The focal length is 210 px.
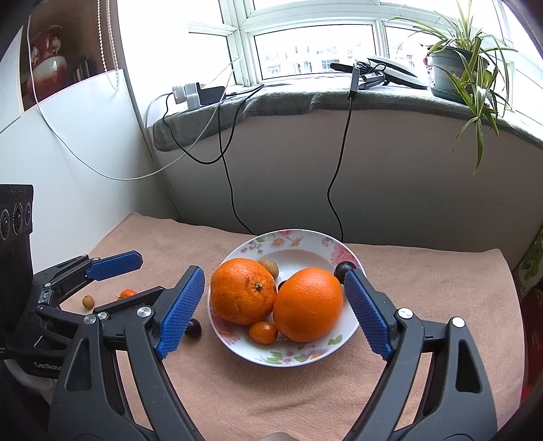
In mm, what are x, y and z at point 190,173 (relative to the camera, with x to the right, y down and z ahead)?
(-214, -105, 505)

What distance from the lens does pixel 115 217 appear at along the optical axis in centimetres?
43.2

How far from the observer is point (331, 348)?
0.154 metres

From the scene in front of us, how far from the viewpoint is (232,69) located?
912 millimetres

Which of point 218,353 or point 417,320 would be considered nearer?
point 417,320

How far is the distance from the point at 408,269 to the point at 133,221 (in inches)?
22.56

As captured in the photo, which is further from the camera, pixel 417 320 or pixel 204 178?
pixel 204 178

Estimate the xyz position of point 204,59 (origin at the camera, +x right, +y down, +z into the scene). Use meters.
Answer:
(-0.301, -0.679, 0.694)

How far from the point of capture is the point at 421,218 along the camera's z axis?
36.2cm

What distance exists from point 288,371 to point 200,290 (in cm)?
14.1

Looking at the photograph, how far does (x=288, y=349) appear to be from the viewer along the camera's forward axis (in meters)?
0.170

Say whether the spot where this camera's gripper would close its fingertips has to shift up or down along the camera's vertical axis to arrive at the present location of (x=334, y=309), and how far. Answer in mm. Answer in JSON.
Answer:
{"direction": "down", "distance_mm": 47}

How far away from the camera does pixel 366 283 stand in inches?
3.71

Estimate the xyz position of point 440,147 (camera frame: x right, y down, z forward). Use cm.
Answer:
(29.6, -11.9, 26.6)

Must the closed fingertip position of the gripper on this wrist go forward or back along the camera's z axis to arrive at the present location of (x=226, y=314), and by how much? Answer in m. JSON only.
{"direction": "forward", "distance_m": 0.052}

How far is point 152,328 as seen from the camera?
6.3cm

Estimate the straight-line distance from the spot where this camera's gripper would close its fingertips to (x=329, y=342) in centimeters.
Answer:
10.3

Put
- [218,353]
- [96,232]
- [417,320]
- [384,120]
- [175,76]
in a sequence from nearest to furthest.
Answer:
[417,320], [218,353], [384,120], [96,232], [175,76]

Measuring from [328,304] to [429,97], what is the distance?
36.1cm

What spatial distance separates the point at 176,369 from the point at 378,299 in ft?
0.768

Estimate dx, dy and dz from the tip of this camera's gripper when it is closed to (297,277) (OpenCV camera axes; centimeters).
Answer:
(2.2, 2.3, 6.0)

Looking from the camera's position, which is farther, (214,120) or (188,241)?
(214,120)

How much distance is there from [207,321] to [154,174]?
0.490 meters

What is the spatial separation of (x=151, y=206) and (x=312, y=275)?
21.44 inches

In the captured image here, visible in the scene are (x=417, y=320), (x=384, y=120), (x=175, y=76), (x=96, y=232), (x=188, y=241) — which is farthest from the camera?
(x=175, y=76)

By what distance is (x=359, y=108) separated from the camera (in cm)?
28.5

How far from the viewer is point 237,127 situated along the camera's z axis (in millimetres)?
379
